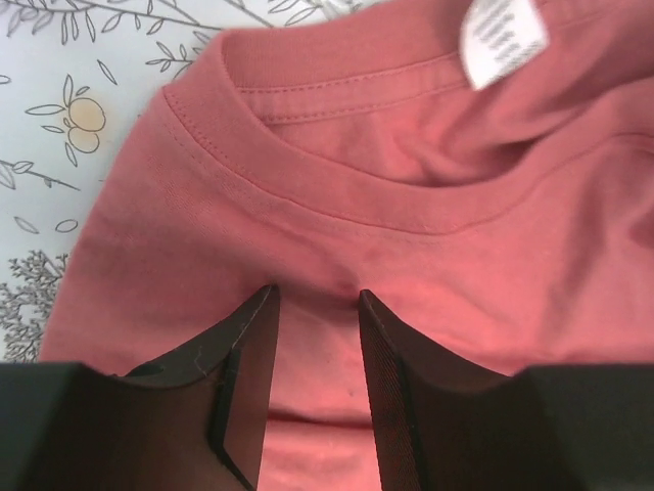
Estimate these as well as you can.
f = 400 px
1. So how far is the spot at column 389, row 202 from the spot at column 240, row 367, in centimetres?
8.1 centimetres.
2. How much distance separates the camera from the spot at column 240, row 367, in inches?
3.4 inches.
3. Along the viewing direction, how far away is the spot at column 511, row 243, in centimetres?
15.8 centimetres.
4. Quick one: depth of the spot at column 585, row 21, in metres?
0.125 metres.
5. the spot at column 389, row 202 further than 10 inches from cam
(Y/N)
N.
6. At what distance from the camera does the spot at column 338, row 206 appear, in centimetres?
14.0 centimetres.
